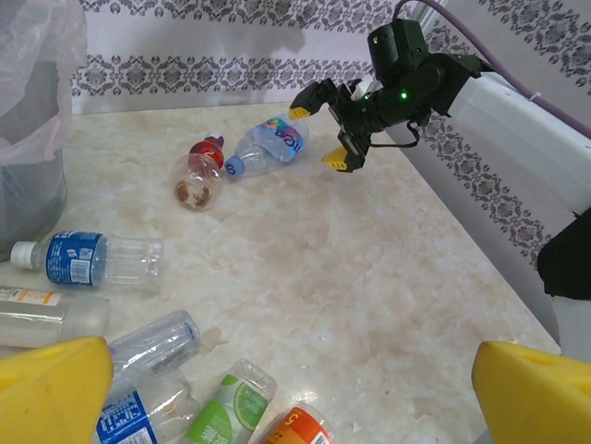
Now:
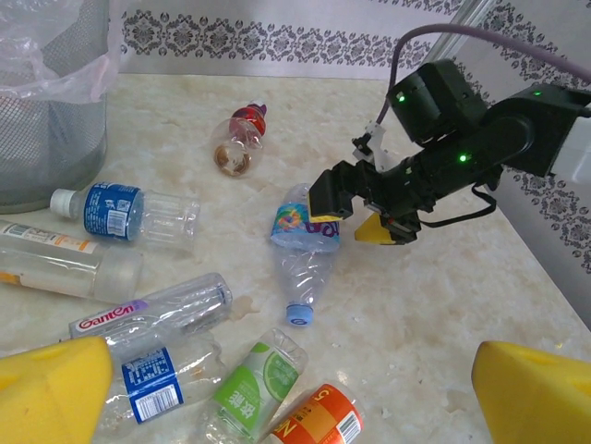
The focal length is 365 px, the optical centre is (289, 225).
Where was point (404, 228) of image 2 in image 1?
moved
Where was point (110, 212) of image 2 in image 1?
[72, 261]
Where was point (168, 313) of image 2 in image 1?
[137, 355]
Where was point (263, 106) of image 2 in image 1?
[220, 138]
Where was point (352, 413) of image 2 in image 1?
[321, 434]
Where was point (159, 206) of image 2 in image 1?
[122, 251]
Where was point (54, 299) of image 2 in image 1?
[20, 353]
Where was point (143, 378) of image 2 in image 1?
[115, 425]
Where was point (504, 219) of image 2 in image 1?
[458, 225]
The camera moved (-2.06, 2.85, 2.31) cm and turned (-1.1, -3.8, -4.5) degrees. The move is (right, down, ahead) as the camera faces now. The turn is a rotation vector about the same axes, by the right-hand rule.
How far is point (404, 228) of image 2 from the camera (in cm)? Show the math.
In image 1: it moved, so can't triangulate
Depth by eye: about 44.0 cm
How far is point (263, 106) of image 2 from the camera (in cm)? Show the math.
In image 1: (220, 138)
Lens distortion: small
With the camera's turn undone = (220, 138) rotated by (1.1, 3.8, 4.5) degrees = (252, 127)
Parallax in y = 127 - 106 = 21 px
Pixels from centre = 127 - 225 = -98 px
Depth = (focal length * move down - pixels from centre * move ahead) / parallax = (365 * 2.85 - (-98) * 2.31) / 21 = (1040.25 - (-226.38)) / 21 = 1266.63 / 21 = 60.3 cm
